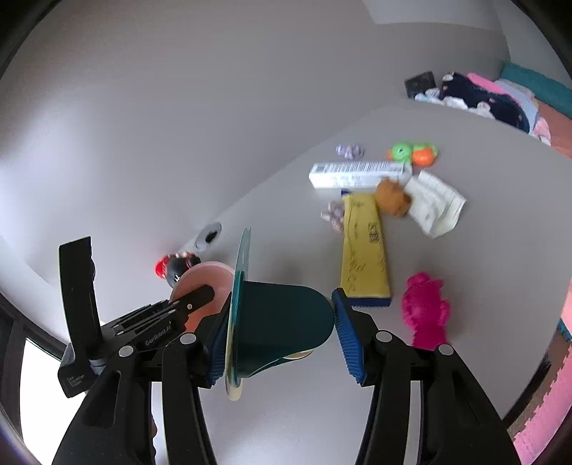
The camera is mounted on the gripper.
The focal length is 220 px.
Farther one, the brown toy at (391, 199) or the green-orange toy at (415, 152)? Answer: green-orange toy
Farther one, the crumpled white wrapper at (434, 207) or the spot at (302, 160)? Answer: spot at (302, 160)
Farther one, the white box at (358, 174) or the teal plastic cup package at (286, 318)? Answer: white box
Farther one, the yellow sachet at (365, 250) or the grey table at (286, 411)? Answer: yellow sachet
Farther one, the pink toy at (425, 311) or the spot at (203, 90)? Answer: spot at (203, 90)
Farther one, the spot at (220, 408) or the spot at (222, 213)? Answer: spot at (222, 213)
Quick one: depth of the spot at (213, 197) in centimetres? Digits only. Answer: 40.8
